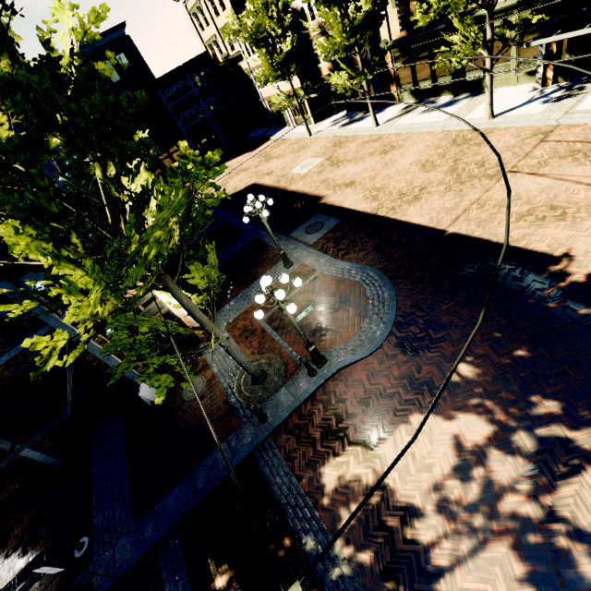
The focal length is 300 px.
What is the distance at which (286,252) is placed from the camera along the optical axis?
14.5 metres

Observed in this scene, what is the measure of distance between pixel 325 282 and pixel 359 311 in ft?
7.32

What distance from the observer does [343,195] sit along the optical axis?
16.6 meters

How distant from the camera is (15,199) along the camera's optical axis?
375 centimetres

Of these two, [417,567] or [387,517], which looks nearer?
[417,567]

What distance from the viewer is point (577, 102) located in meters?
13.2

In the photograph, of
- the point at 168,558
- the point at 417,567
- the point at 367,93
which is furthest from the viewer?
the point at 367,93

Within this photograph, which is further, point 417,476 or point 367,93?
point 367,93

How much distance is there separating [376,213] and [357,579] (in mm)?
12710

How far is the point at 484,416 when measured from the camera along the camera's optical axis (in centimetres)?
654

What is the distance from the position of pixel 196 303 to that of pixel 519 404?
8683 mm

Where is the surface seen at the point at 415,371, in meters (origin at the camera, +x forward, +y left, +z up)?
(7.89, -3.19, -2.03)

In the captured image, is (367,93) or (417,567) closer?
(417,567)

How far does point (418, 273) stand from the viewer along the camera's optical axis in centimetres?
1027

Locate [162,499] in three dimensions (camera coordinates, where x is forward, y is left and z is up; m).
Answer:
(8.16, 3.66, -5.63)

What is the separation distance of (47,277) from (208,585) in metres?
7.52

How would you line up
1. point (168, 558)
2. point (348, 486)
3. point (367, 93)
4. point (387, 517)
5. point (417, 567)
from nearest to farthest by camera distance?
point (417, 567)
point (387, 517)
point (348, 486)
point (168, 558)
point (367, 93)

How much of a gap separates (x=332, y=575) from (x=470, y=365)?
18.0ft

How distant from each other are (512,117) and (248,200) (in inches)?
544

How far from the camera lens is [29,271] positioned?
8297 mm

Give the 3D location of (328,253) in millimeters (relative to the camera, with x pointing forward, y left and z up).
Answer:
(13289, -1474, 1890)

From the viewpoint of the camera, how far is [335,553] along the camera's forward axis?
234 inches

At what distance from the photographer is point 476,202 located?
38.0 feet
